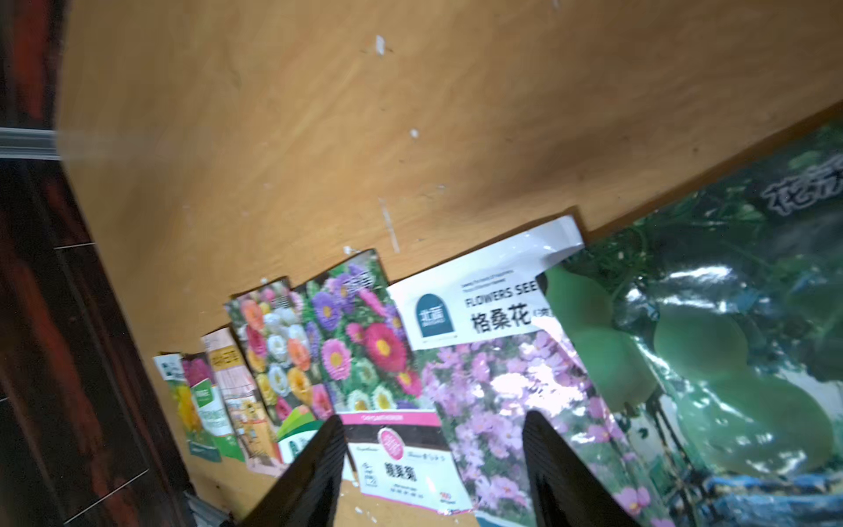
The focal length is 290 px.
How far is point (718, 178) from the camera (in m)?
0.10
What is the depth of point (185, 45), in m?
0.25
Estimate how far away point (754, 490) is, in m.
0.11
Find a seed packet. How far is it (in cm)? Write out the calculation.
Position in the image: (168, 363)
Edges: (166, 354), (208, 460)
Size in the image = √((208 - 166)² + (460 - 354)²) = 114 px
Real size ≈ 17.7 cm
Distance = focal length · real size / size in the image = 290 · 17.7 / 114 = 45.0 cm
